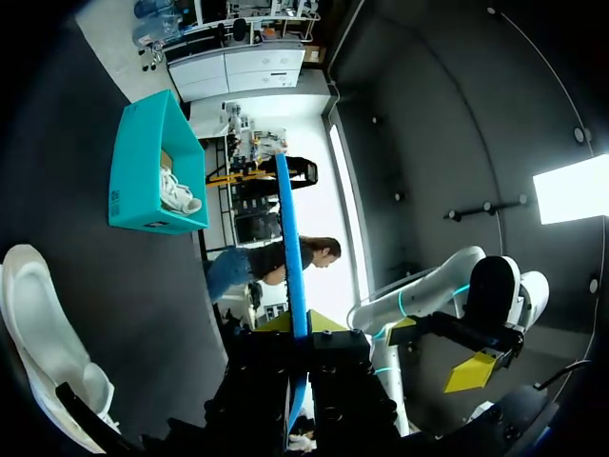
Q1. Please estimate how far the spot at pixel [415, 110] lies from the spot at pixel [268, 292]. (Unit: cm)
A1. ~350 centimeters

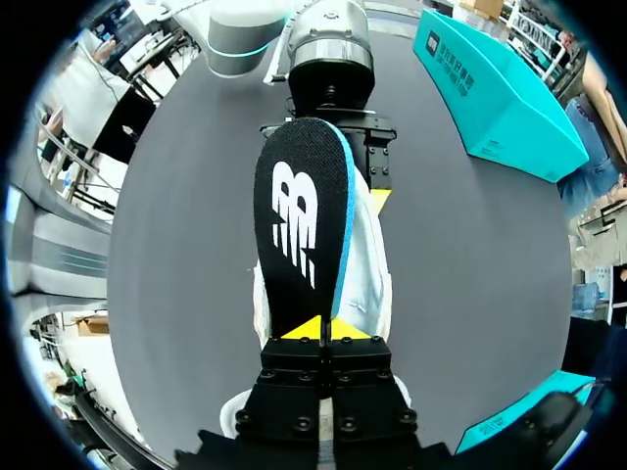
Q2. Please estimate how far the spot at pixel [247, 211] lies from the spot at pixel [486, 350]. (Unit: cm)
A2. ~36 centimeters

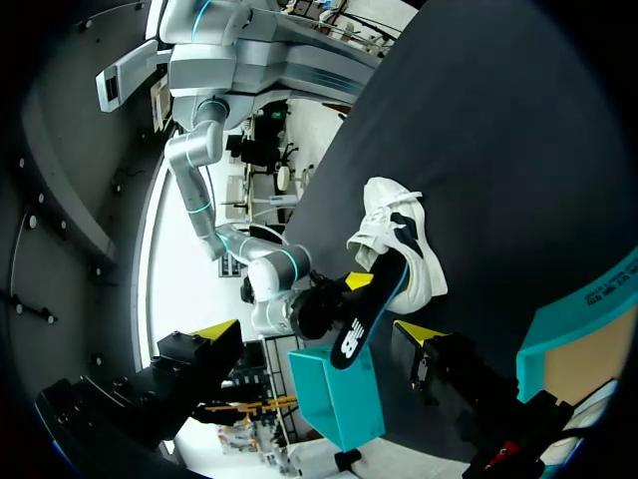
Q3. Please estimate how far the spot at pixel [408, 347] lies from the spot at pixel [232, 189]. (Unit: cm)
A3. ~428 centimeters

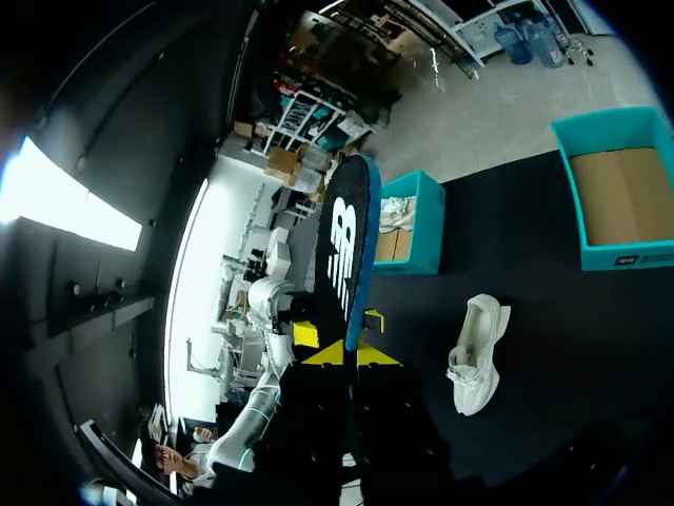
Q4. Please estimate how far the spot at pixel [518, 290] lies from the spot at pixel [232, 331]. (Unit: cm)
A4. ~160 centimeters

